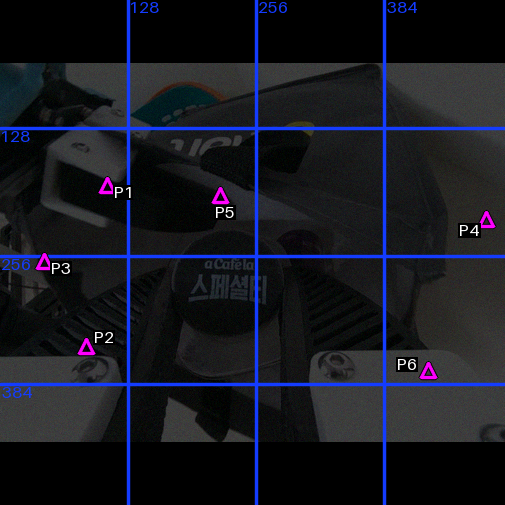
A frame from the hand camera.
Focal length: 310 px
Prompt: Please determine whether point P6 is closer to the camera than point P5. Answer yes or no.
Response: Yes.

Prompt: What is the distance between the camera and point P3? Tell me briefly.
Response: Roughly 0.196 m from the viewpoint.

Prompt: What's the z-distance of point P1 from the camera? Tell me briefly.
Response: That's 0.158 m.

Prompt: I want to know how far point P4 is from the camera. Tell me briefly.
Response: It's roughly 0.346 m from the lens.

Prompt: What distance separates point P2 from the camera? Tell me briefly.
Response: Approximately 0.078 m.

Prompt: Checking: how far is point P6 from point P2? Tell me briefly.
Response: Roughly 0.079 m in a straight line.

